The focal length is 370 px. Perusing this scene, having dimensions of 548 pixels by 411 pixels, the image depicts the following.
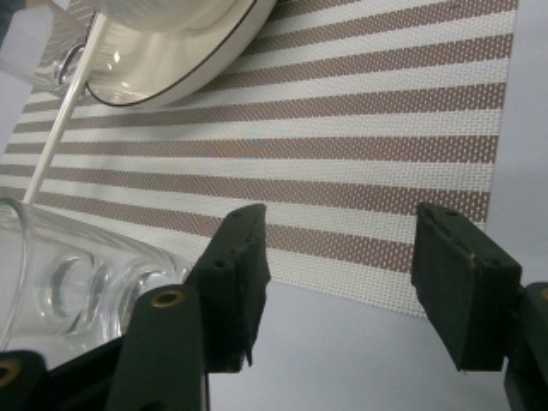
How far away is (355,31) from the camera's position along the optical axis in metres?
0.187

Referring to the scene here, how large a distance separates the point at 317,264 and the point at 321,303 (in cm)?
1.7

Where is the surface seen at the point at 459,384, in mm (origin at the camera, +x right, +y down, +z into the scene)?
(61, 59, 117)

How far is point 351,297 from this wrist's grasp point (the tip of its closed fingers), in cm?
4.8

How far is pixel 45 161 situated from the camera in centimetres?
25.5

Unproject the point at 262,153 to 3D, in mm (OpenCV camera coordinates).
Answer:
(-5, -28, 198)

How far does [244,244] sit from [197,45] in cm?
20.7

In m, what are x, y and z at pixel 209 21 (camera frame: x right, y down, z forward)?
(-0.039, -0.115, 0.237)

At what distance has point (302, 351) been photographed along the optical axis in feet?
0.499

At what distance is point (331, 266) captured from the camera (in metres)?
0.156

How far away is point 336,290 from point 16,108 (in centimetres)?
43.0

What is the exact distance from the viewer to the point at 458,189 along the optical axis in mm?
135

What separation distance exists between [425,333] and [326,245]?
0.053 meters

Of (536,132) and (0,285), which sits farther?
(0,285)

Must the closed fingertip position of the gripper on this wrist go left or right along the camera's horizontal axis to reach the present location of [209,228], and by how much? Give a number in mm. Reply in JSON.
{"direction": "left", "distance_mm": 53}

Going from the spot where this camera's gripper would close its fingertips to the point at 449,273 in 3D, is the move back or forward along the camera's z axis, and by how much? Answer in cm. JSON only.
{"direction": "back", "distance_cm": 3.3}

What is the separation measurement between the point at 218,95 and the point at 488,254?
0.648 feet

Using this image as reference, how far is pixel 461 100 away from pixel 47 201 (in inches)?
12.41

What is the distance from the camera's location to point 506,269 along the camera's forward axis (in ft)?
0.212

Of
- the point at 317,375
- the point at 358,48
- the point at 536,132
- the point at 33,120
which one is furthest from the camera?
the point at 33,120

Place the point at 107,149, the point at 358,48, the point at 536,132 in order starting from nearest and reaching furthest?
the point at 536,132 < the point at 358,48 < the point at 107,149

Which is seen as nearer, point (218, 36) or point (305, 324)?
point (305, 324)

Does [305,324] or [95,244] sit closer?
[305,324]

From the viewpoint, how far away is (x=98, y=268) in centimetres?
21.4

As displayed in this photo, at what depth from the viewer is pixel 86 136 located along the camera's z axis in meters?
0.315

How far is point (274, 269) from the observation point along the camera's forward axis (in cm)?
17.2

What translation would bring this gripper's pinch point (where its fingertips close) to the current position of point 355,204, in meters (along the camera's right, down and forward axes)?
(0.016, -0.007, 0.047)
